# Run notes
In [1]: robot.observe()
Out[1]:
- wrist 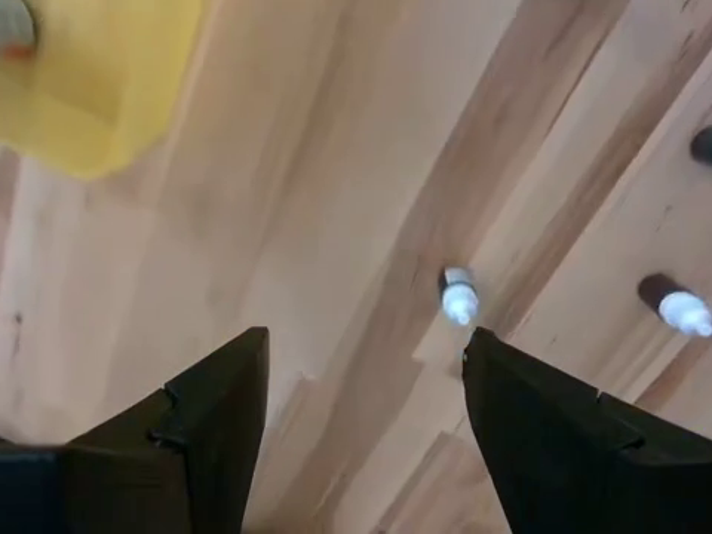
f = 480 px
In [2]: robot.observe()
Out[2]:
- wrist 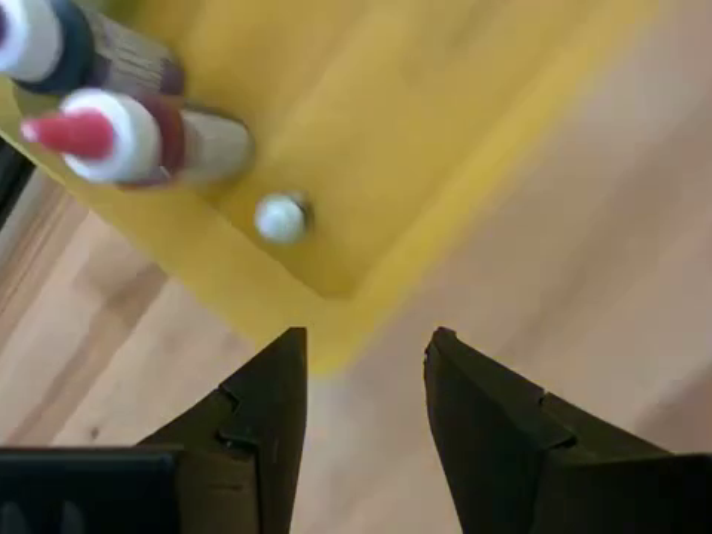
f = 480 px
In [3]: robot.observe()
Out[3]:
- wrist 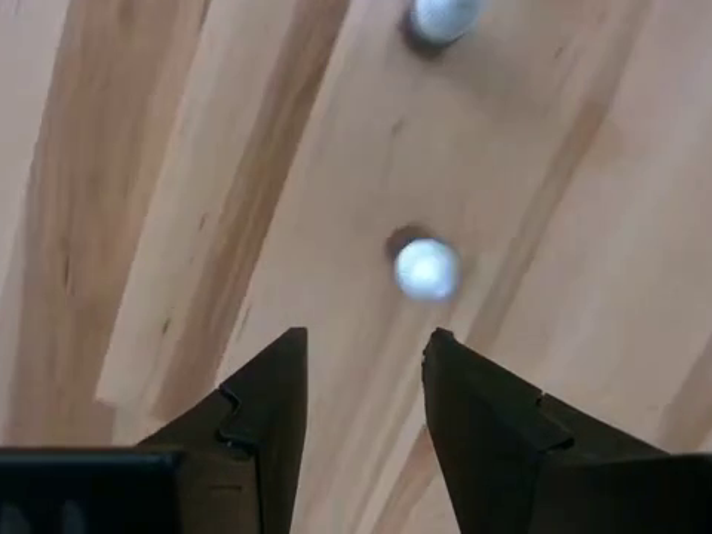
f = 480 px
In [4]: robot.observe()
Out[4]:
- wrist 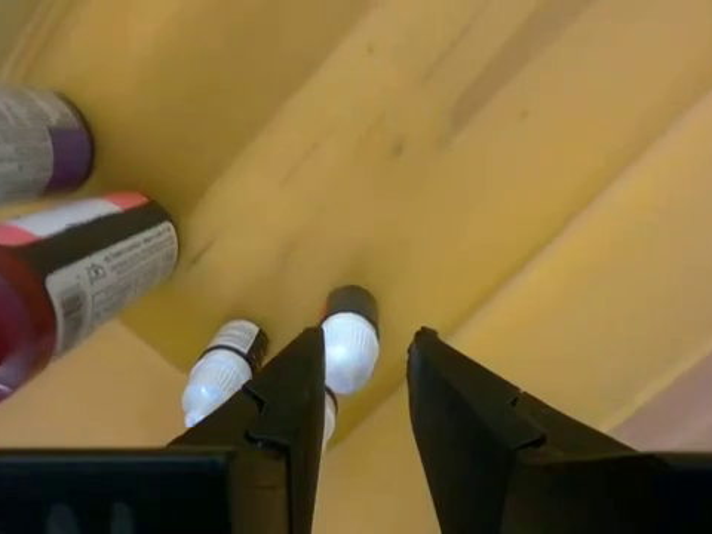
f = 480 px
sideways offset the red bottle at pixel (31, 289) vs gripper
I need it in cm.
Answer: That's 7.0 centimeters to the left.
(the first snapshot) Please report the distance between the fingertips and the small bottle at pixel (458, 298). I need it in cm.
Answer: Estimated at 14.6 centimeters.
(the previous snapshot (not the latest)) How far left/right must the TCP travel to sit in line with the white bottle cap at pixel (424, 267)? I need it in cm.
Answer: 1.8 centimeters to the right, approximately.
